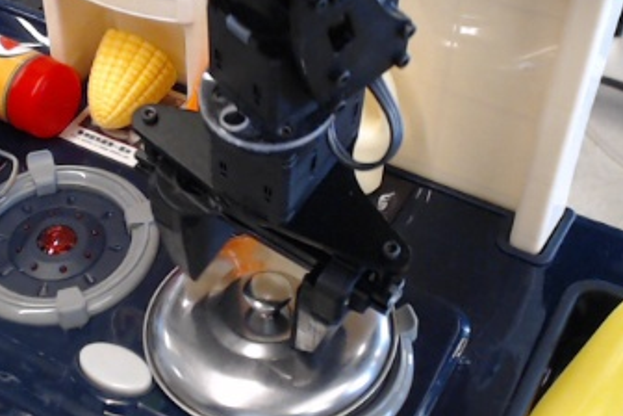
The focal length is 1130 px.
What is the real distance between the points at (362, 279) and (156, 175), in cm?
7.7
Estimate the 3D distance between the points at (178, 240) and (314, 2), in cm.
14.5
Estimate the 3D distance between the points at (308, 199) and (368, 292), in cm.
3.5
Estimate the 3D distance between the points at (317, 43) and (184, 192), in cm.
11.4
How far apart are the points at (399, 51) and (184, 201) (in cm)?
10.0
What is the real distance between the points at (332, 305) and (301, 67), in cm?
10.1
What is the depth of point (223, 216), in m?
0.376
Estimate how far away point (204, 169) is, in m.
0.358
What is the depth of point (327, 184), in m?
0.354
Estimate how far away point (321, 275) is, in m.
0.356
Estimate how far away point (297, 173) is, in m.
0.328
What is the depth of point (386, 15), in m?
0.289
